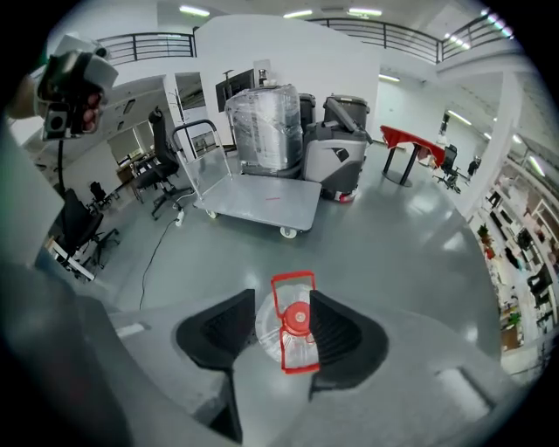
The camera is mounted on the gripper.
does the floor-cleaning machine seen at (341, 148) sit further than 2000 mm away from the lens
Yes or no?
No

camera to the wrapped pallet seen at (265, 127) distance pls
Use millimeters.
1082

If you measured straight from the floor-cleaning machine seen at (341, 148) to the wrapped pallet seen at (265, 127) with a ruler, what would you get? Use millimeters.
725

